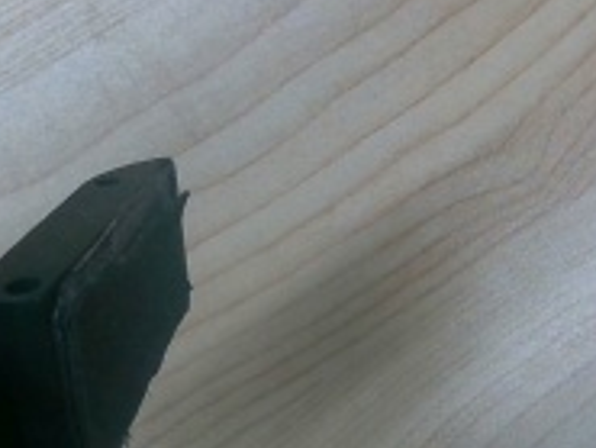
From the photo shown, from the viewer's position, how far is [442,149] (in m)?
0.152

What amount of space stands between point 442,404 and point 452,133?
0.193 feet

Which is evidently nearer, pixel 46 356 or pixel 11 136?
pixel 46 356

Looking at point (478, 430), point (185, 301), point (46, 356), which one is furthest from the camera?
point (478, 430)

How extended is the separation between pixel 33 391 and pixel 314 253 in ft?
0.265

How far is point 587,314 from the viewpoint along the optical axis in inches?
5.83

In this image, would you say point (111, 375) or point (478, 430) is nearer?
point (111, 375)

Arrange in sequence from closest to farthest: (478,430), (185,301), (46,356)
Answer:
(46,356), (185,301), (478,430)

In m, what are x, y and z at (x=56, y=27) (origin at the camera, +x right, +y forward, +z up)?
(-0.050, 0.154, 0.041)

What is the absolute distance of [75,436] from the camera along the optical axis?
0.077 meters

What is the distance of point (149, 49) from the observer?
154mm

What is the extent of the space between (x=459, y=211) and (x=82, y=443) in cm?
9.7

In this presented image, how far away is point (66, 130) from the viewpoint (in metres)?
0.152

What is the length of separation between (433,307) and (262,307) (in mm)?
36

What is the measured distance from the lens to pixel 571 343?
0.148 metres

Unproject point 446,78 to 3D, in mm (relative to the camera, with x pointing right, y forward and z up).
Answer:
(33, 153, 32)

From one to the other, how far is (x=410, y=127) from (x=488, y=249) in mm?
32

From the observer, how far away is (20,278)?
0.077m

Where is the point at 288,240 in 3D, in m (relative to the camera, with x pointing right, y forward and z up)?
(-0.001, 0.150, -0.003)

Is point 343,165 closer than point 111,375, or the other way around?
point 111,375

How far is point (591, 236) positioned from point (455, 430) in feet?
0.171

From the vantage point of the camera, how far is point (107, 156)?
0.152 metres

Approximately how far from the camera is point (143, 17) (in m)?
0.154
